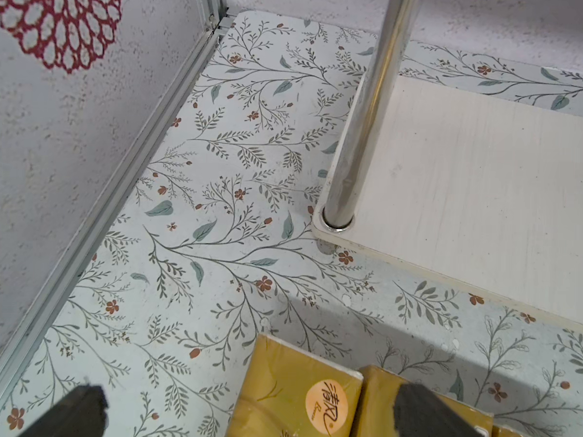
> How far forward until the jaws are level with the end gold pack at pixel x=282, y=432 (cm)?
7.1
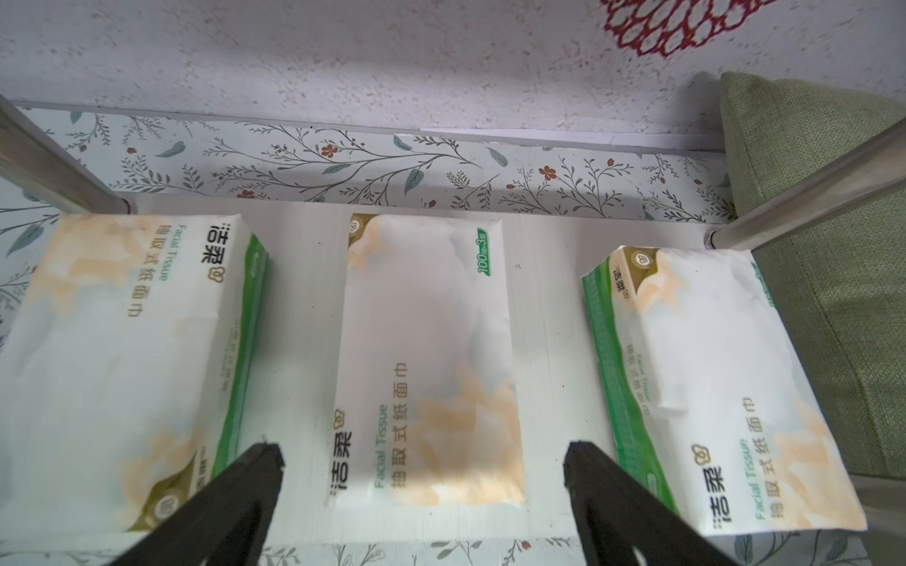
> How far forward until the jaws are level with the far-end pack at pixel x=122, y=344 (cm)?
4.9
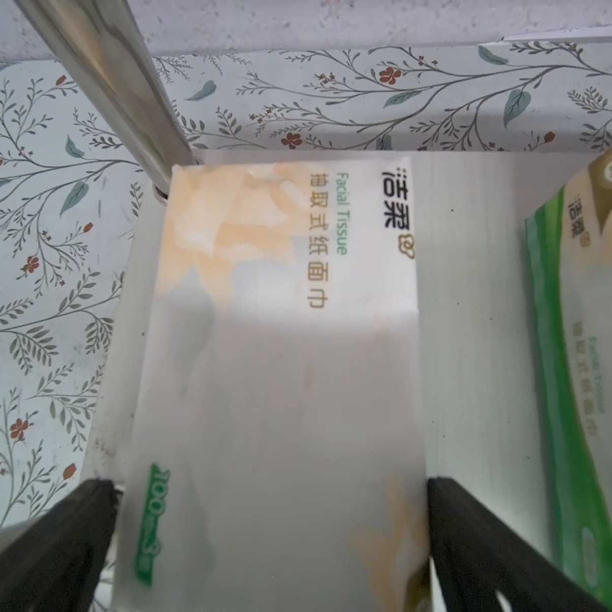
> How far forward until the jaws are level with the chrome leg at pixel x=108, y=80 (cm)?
8.4
